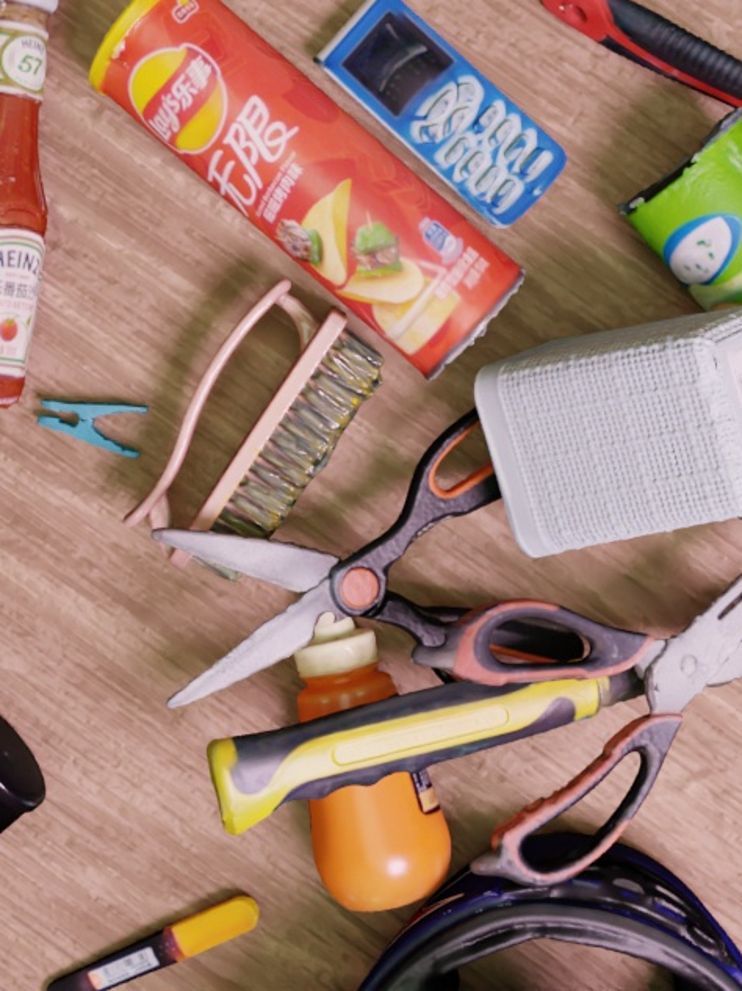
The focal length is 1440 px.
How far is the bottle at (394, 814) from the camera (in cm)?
69.8
